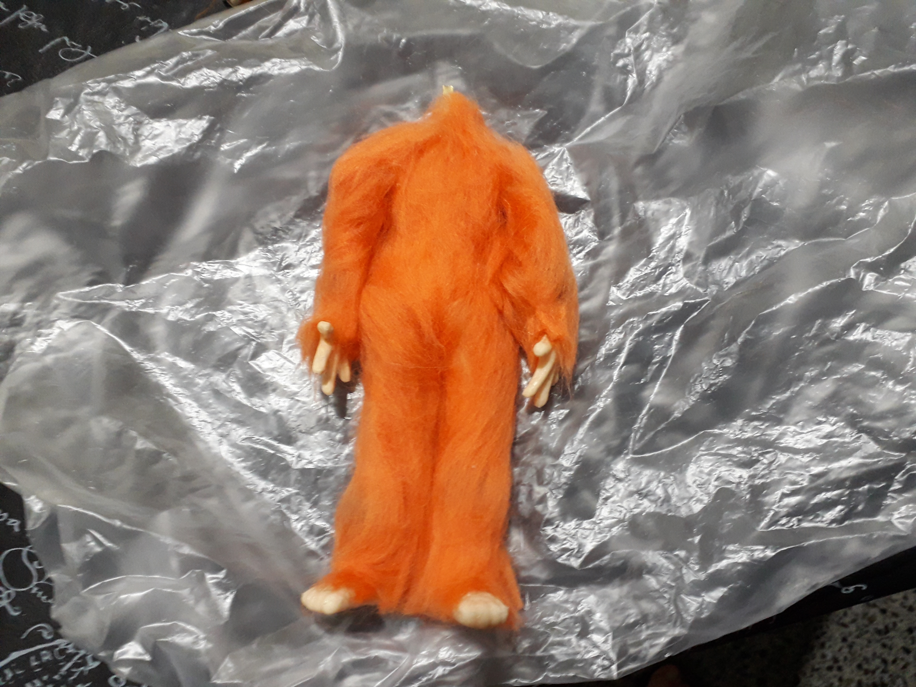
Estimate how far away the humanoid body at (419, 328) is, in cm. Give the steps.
Opposite edges: (459, 93), (412, 614)
True size ≈ 24.9 cm
Apparent size = √((459 - 412)² + (614 - 93)²) = 523 px
Focal length ≈ 710 px
Depth = focal length × true size / apparent size = 710 × 24.9 / 523 = 33.8 cm
